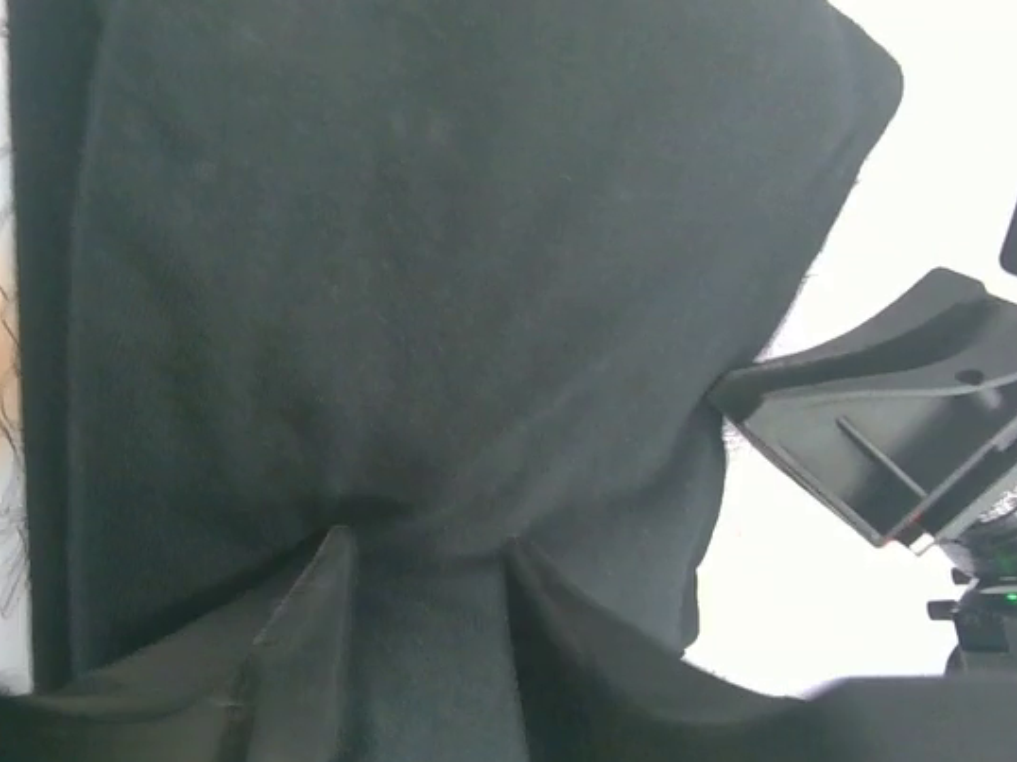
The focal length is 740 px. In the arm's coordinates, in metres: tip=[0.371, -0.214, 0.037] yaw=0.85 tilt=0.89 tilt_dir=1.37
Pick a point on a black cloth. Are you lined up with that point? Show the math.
Black cloth: at (405, 379)
Going straight down, the gripper lands at: (358, 518)
Offset right in the picture ≈ 0.012 m
Offset up in the picture ≈ 0.028 m
Picture right, in the arm's axes = (cos(yaw), sin(yaw)) = (cos(0.85), sin(0.85)) = (0.660, 0.751)
Picture up, in the arm's axes = (-sin(yaw), cos(yaw)) = (-0.751, 0.660)
Move = offset right × picture right + offset up × picture up = 0.012 × (0.660, 0.751) + 0.028 × (-0.751, 0.660) = (-0.013, 0.027) m
Goal = tip + move = (0.371, -0.214) + (-0.013, 0.027) = (0.358, -0.187) m
Distance to move = √((-0.013)² + 0.027²) = 0.030 m
Lined up (within 0.02 m)? 0.030 ≥ 0.02, so no
